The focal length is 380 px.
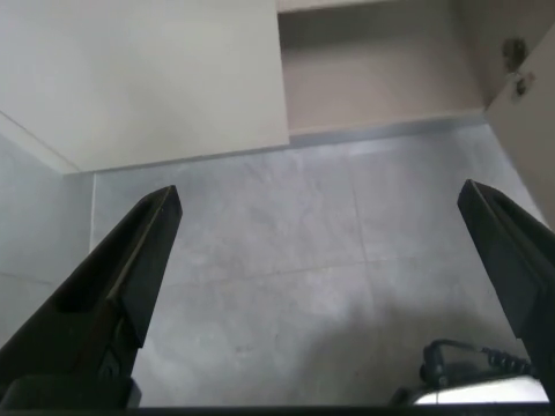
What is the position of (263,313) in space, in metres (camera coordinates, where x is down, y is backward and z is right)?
(0.200, -0.710, -0.028)

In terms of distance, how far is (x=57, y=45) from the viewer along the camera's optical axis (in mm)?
437

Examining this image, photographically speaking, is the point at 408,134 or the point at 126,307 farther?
the point at 408,134

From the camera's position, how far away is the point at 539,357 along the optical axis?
8.5cm

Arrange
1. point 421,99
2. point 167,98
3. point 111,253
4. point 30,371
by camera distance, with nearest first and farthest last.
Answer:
point 30,371, point 111,253, point 167,98, point 421,99

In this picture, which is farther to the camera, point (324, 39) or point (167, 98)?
point (324, 39)

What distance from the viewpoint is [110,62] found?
471 mm

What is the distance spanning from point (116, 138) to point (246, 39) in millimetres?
288

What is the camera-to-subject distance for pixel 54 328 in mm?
73

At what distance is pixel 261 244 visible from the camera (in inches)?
29.54

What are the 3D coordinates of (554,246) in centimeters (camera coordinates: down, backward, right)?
(1.0, -9.1, 7.0)

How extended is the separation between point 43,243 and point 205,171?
319 mm

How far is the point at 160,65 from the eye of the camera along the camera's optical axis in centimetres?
48.4

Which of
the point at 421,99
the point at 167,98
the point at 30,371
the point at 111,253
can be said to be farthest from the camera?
the point at 421,99

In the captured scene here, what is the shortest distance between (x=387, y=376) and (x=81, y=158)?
2.188ft

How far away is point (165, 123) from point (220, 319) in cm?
36.7

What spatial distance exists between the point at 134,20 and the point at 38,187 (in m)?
0.38

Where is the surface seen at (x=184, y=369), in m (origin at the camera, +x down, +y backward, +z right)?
(0.294, -0.686, -0.170)

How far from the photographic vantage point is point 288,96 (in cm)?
69.7

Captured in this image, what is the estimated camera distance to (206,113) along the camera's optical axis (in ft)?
1.94

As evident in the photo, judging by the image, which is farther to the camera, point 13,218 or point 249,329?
point 249,329

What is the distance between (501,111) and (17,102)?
0.76 metres

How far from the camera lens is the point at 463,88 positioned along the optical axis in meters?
0.69
